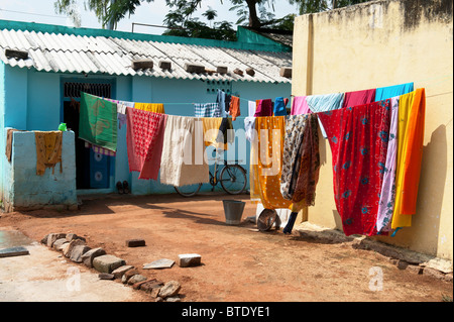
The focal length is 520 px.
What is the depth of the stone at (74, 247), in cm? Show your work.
Opposite edges: (62, 254), (86, 245)
Real size ≈ 32.1 cm
Size in pixels = √((86 - 62)² + (254 - 245)²) = 26 px
Depth = focal length × real size / size in pixels = 520 × 32.1 / 26 = 642.0 cm
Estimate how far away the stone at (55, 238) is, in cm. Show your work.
Opposite edges: (46, 246), (64, 233)
Real size ≈ 31.2 cm
Size in pixels = √((64 - 46)² + (246 - 233)²) = 22 px
Depth = focal length × real size / size in pixels = 520 × 31.2 / 22 = 737.5 cm
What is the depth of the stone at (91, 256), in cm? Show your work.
Opposite edges: (84, 264), (101, 247)
Real size ≈ 29.7 cm
Size in pixels = √((101 - 84)² + (264 - 247)²) = 24 px
Depth = focal length × real size / size in pixels = 520 × 29.7 / 24 = 643.5 cm
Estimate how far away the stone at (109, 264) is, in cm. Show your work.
Opposite edges: (92, 263), (125, 263)
Real size ≈ 38.1 cm
Size in pixels = 125 - 92 = 33 px
Depth = focal length × real size / size in pixels = 520 × 38.1 / 33 = 600.4 cm
